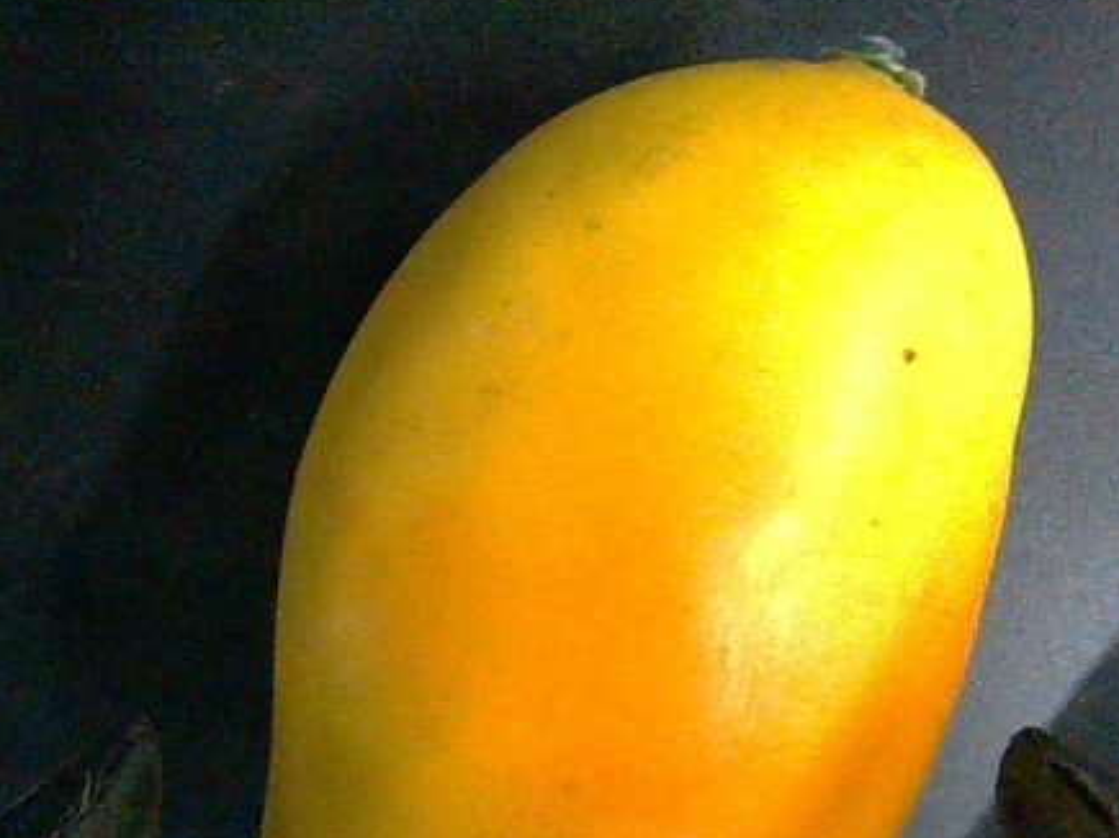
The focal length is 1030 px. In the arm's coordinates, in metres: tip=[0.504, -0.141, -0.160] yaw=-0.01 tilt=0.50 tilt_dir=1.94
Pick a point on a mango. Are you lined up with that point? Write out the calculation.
Mango: pixel (646, 597)
Going straight down, the gripper lands at: (572, 758)
Gap right in the picture ~ 0.009 m
Gap up in the picture ~ 0.019 m
Picture right, in the arm's axes = (cos(yaw), sin(yaw)) = (cos(-0.01), sin(-0.01)) = (1.000, -0.010)
Picture up, in the arm's axes = (-sin(yaw), cos(yaw)) = (0.010, 1.000)
Move = gap right * picture right + gap up * picture up = 0.009 * (1.000, -0.010) + 0.019 * (0.010, 1.000) = (0.009, 0.019) m
New position = tip + move = (0.504, -0.141) + (0.009, 0.019) = (0.513, -0.122) m
Length of the move = sqrt(0.009**2 + 0.019**2) = 0.021 m
Lined up (within 0.02 m)? 0.021 >= 0.02, so no
